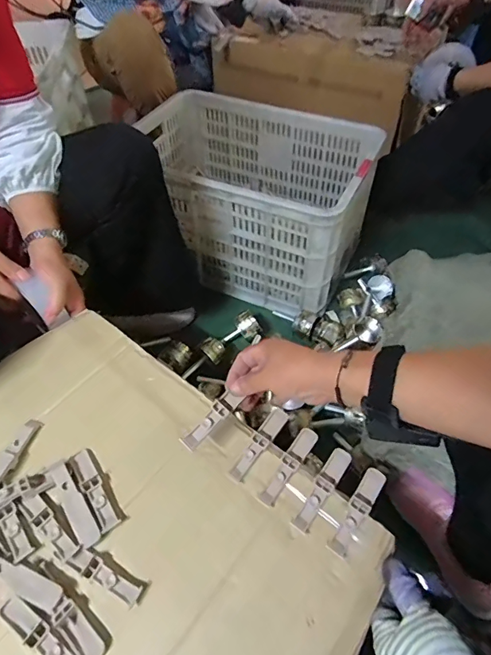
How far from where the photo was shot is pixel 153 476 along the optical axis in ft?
1.613

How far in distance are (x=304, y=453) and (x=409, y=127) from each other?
1014 mm

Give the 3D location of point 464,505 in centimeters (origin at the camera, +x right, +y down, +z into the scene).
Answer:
(30.6, 24.8, 62.2)

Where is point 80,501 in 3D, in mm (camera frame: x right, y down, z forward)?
(-171, 179, 459)

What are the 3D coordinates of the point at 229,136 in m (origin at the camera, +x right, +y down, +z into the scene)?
(-0.041, -0.496, 1.112)

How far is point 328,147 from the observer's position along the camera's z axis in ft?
3.321

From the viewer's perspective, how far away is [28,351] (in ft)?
1.960

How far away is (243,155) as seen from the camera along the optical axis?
1144 mm

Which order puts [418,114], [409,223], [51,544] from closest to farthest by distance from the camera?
[51,544]
[418,114]
[409,223]

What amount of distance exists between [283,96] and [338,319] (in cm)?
75.7

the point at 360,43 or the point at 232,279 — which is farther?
the point at 360,43

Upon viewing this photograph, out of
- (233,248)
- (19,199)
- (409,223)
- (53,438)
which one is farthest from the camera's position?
(409,223)

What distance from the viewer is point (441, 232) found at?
4.459ft

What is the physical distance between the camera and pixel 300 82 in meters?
1.234

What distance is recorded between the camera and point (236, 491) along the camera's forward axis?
473mm

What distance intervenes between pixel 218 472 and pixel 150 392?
0.140m

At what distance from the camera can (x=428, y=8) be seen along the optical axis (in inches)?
41.27

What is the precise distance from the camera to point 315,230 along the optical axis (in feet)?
2.626

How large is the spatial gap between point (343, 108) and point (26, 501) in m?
1.218

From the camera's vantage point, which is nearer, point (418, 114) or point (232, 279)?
point (232, 279)

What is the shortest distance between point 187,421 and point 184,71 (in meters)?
1.284

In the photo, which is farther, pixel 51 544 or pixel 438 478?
pixel 438 478

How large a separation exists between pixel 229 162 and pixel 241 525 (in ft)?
3.215
